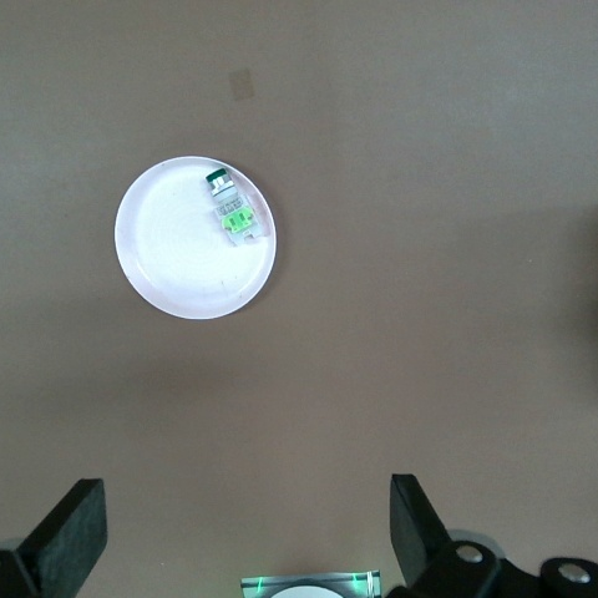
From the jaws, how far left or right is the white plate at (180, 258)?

11.0 cm left.

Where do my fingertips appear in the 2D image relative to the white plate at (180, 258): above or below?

Below.

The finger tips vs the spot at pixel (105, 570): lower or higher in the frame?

Higher.

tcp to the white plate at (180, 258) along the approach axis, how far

41.4 cm.

